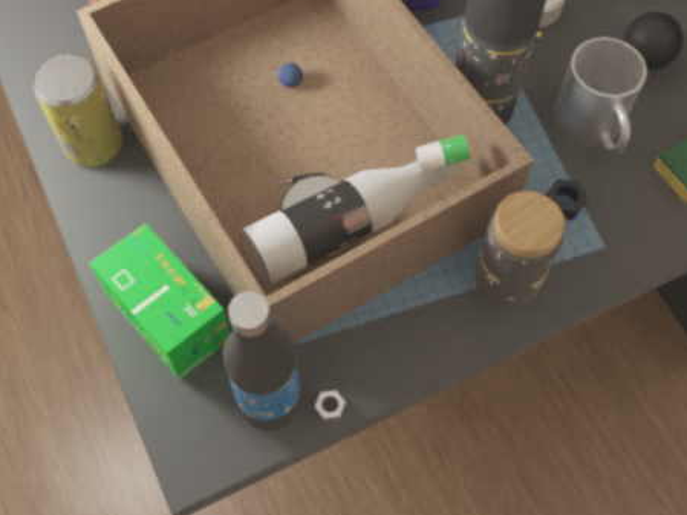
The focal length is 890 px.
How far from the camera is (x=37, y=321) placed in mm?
1702

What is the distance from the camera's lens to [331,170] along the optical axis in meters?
0.987

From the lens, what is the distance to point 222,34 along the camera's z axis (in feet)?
3.517

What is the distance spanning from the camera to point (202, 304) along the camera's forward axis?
0.837 m

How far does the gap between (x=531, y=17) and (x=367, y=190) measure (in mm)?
229

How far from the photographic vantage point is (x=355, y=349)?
0.899m

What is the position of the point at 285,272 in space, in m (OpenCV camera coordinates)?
(-0.056, 0.014, 0.851)

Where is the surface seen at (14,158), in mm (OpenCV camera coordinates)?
(-688, -208, 1864)

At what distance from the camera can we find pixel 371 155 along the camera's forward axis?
996 millimetres

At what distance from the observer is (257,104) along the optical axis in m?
1.026

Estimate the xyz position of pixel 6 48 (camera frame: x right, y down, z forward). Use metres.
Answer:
(-0.404, -0.251, 1.066)

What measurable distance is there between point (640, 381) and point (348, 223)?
3.280ft

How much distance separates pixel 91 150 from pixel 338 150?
0.885ft

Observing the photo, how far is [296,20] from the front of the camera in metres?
1.082

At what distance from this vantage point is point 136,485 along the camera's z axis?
1566mm
